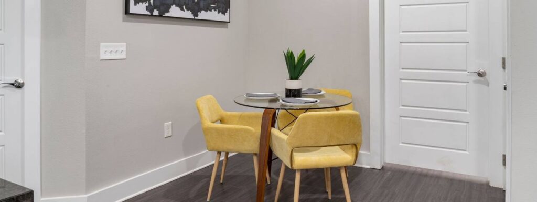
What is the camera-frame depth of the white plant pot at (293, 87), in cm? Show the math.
Edge pixels: (293, 79), (293, 97)
True size across the line of sight ≈ 12.9 cm
Size in the image = 97 − 79 = 18 px
Focal length ≈ 400 px
Depth = focal length × true size ÷ size in the image = 400 × 12.9 ÷ 18 = 286.7 cm
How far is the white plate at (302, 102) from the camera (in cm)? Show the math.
Edge pixels: (279, 101), (319, 101)
True size across the line of sight ≈ 26.2 cm
Size in the image = 319 − 279 = 40 px
Depth = focal length × true size ÷ size in the image = 400 × 26.2 ÷ 40 = 262.0 cm
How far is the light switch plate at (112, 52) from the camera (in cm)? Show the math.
Edge pixels: (99, 51), (126, 51)
True size across the line of sight ≈ 18.4 cm
Size in the image = 126 − 99 = 27 px
Depth = focal length × true size ÷ size in the image = 400 × 18.4 ÷ 27 = 272.6 cm
